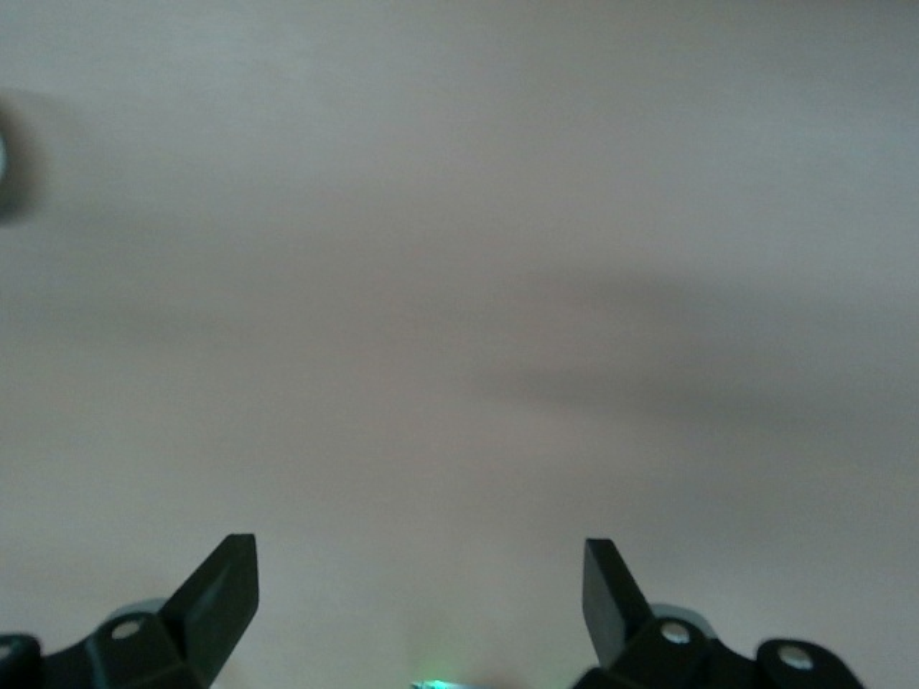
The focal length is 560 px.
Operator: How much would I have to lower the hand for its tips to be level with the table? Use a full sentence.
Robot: The fingertips are 0.379 metres off the table.
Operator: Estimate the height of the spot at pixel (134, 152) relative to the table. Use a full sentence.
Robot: Relative to the table, the height of the spot at pixel (134, 152) is 0.000 metres.
